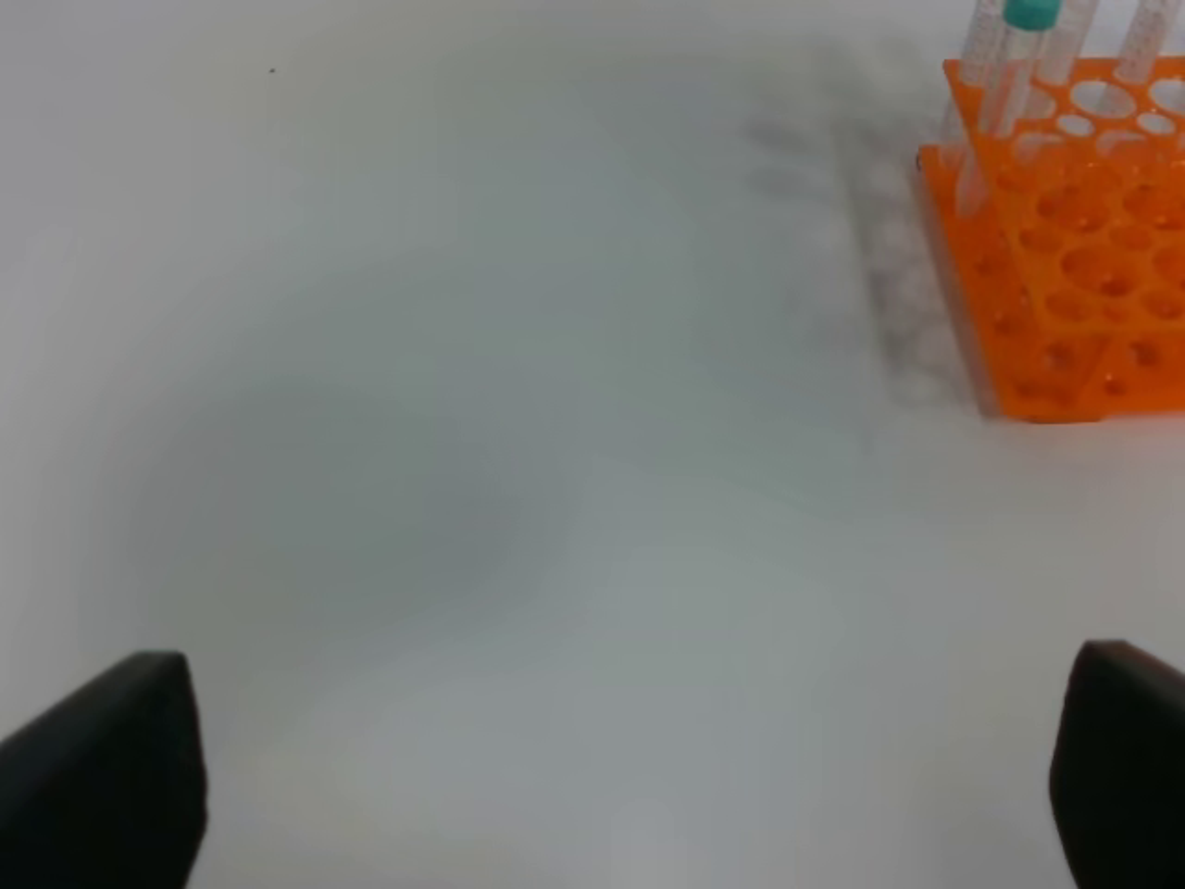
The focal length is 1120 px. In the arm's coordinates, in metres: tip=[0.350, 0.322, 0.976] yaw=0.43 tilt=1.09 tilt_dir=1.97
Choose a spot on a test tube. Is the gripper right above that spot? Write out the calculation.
Test tube: at (993, 110)
Going straight down, the gripper lands: below the picture
Gap right in the picture ≈ 0.153 m
Gap up in the picture ≈ 0.319 m
Picture right, in the arm's axes = (cos(yaw), sin(yaw)) = (cos(0.43), sin(0.43)) = (0.909, 0.417)
Picture up, in the arm's axes = (-sin(yaw), cos(yaw)) = (-0.417, 0.909)
Move = gap right · picture right + gap up · picture up = 0.153 · (0.909, 0.417) + 0.319 · (-0.417, 0.909) = (0.006, 0.354) m
Goal = tip + move = (0.350, 0.322) + (0.006, 0.354) = (0.356, 0.676) m
Length of the move = √(0.006² + 0.354²) = 0.354 m
Lined up (within 0.02 m)? 0.354 ≥ 0.02, so no
